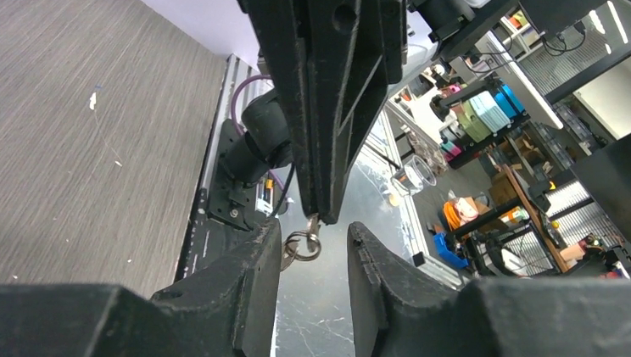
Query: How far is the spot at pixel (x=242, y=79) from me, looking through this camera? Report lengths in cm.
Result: 71.7 centimetres
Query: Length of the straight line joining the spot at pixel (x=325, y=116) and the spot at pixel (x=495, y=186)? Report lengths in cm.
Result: 474.9 centimetres
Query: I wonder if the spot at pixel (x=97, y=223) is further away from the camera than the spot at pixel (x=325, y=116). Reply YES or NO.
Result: YES
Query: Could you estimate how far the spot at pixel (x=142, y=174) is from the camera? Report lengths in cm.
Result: 43.2 centimetres
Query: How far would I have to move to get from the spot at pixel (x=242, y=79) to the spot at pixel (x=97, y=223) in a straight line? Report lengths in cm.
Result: 43.4 centimetres
